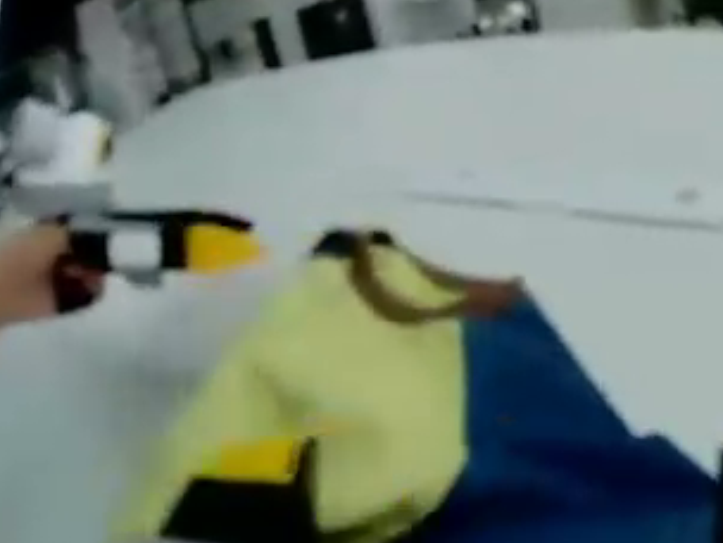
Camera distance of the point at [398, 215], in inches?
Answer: 17.1
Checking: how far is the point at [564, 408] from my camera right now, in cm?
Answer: 21.4
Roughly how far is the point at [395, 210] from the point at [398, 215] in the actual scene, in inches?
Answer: 0.4
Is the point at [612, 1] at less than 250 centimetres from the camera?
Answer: yes
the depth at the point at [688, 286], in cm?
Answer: 24.2
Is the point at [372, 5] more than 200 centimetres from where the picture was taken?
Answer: yes
